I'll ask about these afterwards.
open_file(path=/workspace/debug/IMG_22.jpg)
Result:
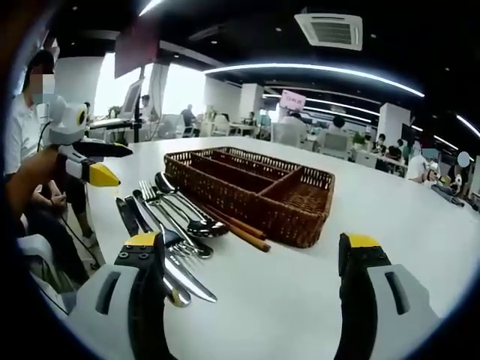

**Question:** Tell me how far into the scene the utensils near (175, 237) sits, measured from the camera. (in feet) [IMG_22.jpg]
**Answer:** approximately 0.6 ft

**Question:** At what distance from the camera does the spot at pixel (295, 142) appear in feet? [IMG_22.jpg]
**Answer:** approximately 7.2 ft

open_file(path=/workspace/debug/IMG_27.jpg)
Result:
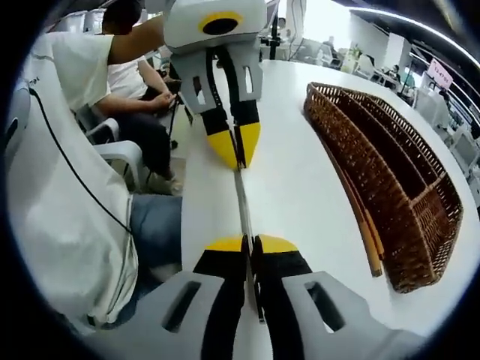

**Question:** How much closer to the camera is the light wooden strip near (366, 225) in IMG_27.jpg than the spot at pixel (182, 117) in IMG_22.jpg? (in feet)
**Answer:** 11.3 ft

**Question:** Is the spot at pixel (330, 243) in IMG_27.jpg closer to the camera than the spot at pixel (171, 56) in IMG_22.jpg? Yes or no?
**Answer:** yes

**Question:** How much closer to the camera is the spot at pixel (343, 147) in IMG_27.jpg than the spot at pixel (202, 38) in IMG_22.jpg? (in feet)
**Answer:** 8.2 ft

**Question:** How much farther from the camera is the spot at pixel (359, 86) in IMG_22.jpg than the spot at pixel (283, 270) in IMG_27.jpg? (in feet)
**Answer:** 10.2 ft

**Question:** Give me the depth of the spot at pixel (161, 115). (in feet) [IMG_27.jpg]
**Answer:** approximately 2.3 ft

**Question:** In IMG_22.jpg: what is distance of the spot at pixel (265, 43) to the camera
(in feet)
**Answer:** approximately 8.8 ft

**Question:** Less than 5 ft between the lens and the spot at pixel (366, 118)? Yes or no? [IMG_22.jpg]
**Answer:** no

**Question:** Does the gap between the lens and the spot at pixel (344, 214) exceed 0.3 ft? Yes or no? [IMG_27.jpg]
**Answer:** yes

